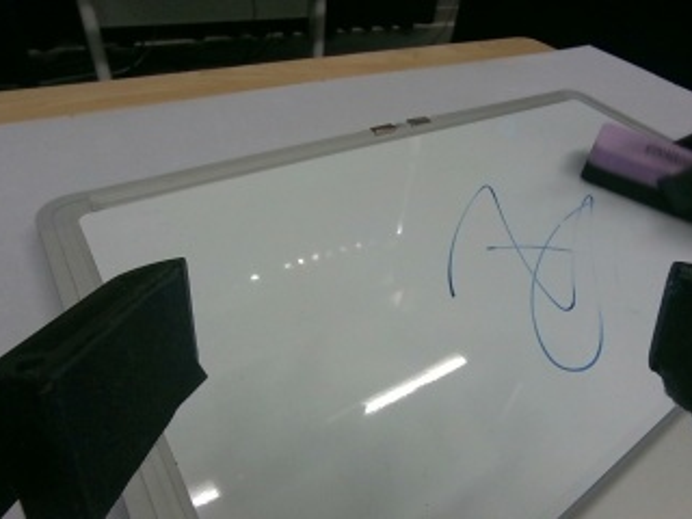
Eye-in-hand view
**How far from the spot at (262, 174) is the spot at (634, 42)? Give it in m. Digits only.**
0.968

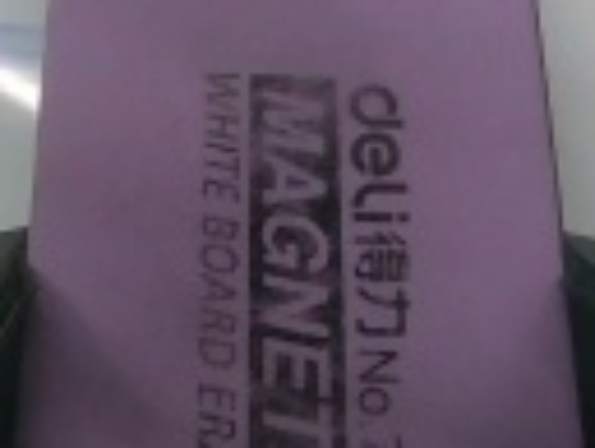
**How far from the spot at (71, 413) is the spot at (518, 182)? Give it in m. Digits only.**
0.041

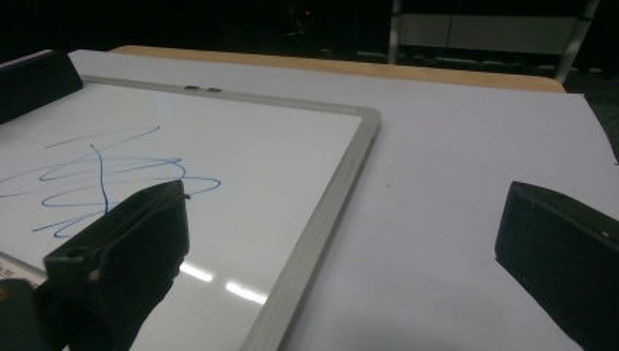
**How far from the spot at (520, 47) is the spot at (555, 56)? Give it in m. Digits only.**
0.182

